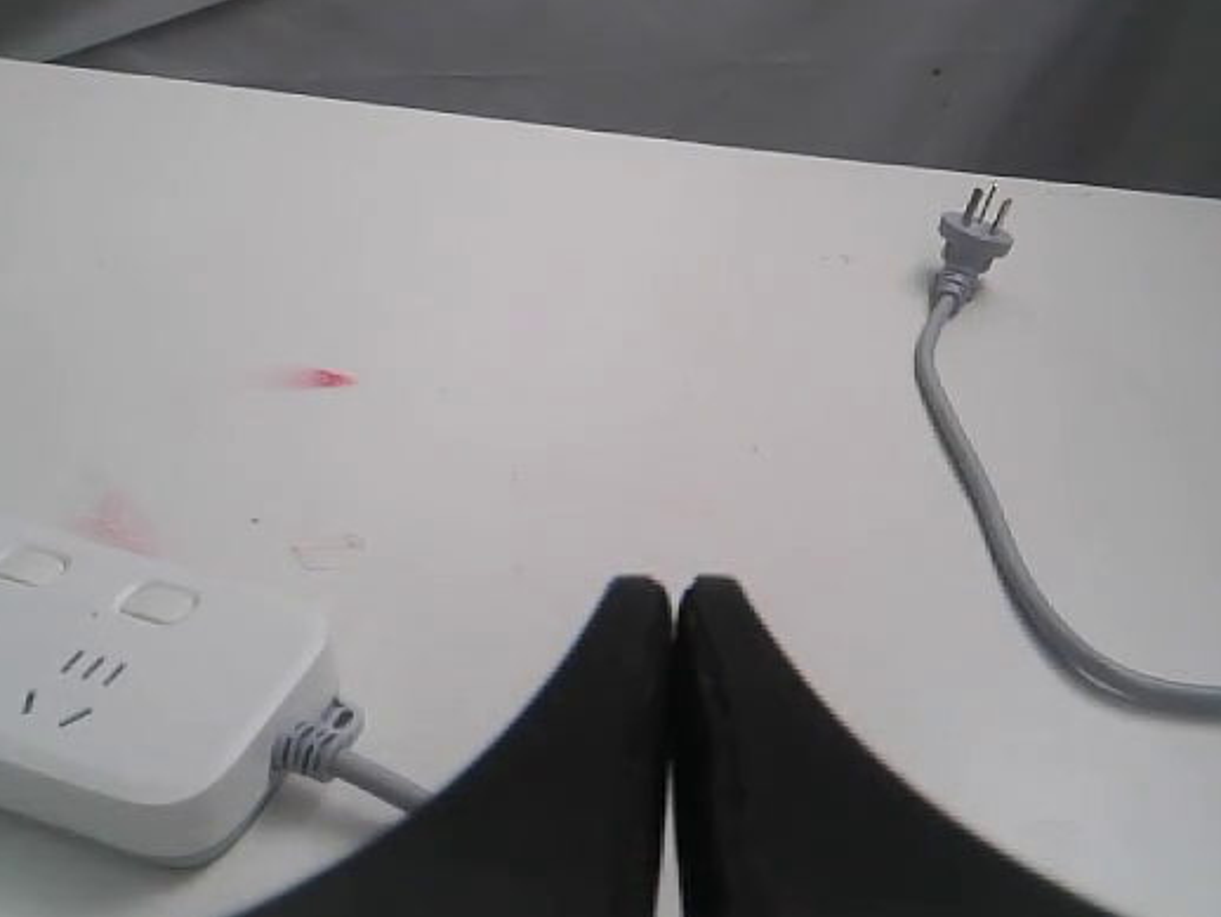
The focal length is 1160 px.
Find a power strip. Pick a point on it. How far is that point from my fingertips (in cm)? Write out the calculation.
Where the fingertips would meet: pixel (673, 721), depth ≈ 12.0 cm
Power strip: pixel (102, 691), depth ≈ 29.3 cm
Ahead = object depth − fingertip depth = 29.3 − 12.0 = 17.3 cm
Right of the fingertips ≈ -14.0 cm
Down from the fingertips ≈ 4.0 cm
Straight-line distance = √(ahead² + right² + down²) = √(17.3² + (-14.0)² + 4.0²) = 22.6 cm
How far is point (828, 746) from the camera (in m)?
0.083
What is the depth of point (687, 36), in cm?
118.4
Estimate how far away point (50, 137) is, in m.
0.641
